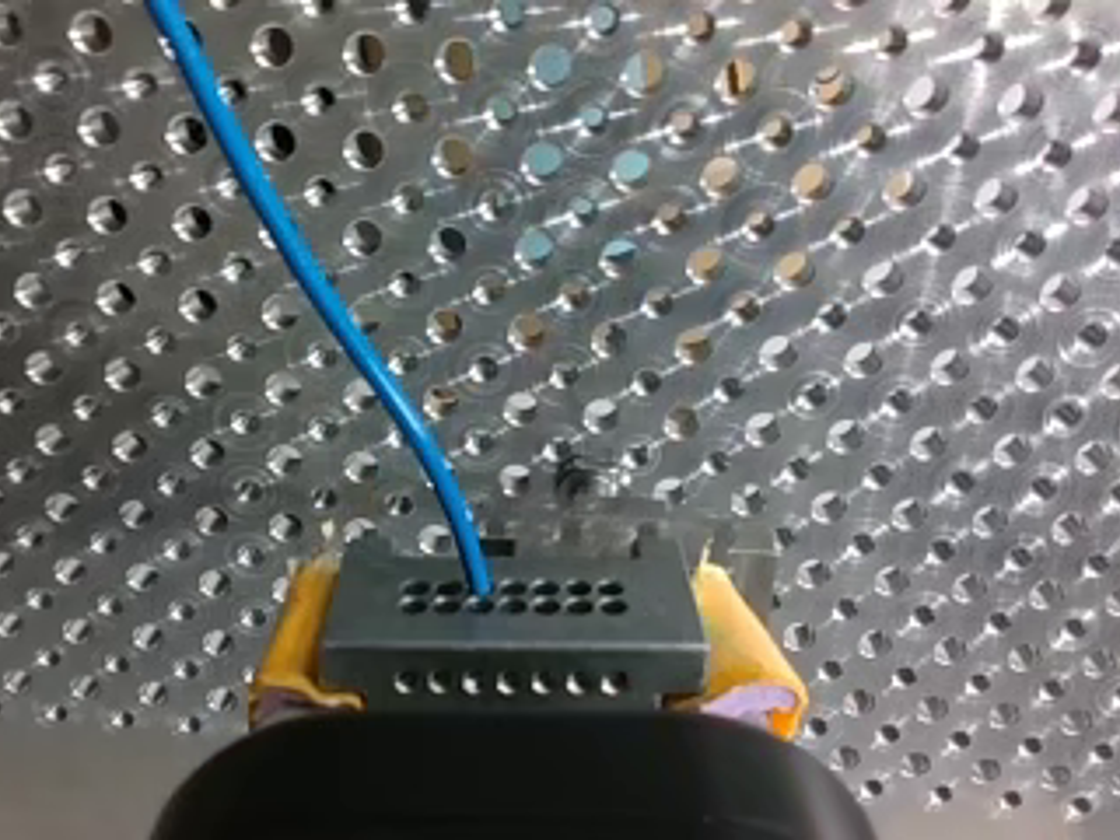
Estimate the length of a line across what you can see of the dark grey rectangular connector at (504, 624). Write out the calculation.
Physical span ~ 4.0 cm
Endpoints: (327, 624), (698, 624)
Span in pixels = 698 - 327 = 371 px
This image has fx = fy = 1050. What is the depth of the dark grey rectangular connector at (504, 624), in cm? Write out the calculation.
Depth = focal length * physical span / span in pixels = 1050 * 4.0 / 371 = 11.3 cm
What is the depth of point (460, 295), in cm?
25.1
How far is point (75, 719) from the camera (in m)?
0.316
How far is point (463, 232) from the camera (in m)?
0.245
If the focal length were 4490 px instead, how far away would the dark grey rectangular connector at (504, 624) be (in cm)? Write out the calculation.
Depth = focal length * physical span / span in pixels = 4490 * 4.0 / 371 = 48.4 cm
